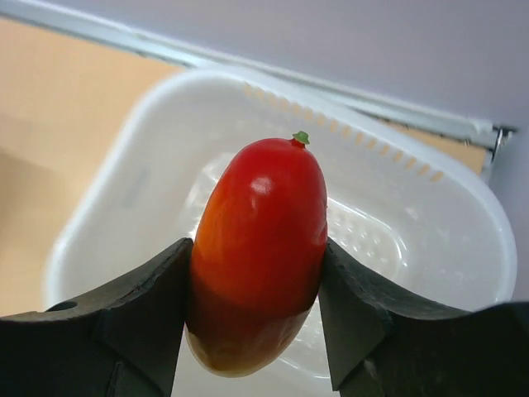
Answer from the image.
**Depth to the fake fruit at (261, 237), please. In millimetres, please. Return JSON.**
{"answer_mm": 102}

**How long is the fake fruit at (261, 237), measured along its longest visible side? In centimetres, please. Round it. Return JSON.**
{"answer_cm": 9}

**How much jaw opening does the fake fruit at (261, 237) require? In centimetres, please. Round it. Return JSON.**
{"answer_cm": 5}

